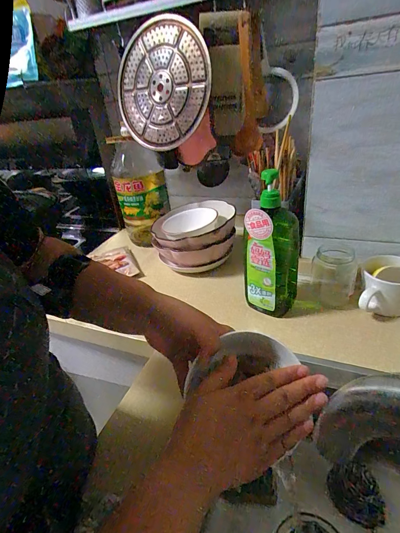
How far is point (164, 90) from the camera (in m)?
0.684
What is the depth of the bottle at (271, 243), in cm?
57.3
